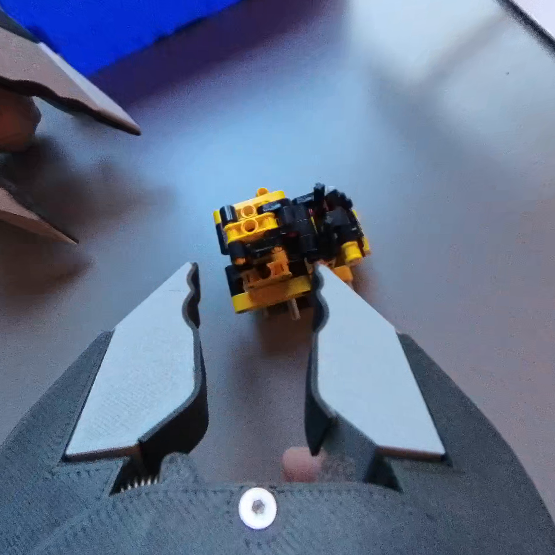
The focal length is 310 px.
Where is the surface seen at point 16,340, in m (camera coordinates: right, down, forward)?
(-0.175, 0.043, 0.193)

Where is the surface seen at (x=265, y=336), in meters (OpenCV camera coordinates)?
(-0.008, 0.034, 0.172)

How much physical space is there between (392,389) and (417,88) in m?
0.222

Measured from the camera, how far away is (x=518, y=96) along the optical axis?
20.9 cm

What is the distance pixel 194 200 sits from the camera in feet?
0.709

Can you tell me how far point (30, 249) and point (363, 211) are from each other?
239 millimetres

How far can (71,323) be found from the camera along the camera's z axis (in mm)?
192

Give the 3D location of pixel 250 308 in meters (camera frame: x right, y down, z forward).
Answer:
(-0.014, 0.016, 0.153)

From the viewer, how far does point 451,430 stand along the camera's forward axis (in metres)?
0.067

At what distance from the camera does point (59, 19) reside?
0.245 metres

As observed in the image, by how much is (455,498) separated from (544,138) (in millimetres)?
219

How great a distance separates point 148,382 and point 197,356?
0.045 ft

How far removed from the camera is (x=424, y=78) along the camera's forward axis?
0.226m

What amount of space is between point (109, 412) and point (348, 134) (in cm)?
21.4

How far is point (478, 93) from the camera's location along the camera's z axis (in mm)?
214

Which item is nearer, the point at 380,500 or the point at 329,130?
the point at 380,500

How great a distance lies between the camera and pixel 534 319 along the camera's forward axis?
0.158 meters

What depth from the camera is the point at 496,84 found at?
8.45 inches

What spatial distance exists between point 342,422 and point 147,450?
0.041 meters
